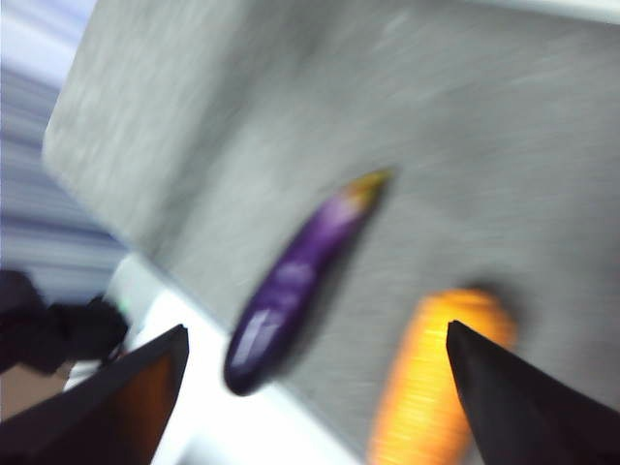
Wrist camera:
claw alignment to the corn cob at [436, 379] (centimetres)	6.3 to the right / 8.7 down
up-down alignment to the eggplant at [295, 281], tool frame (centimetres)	7.2 down
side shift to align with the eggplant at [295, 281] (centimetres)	1.6 to the left
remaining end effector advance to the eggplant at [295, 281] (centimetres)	16.9
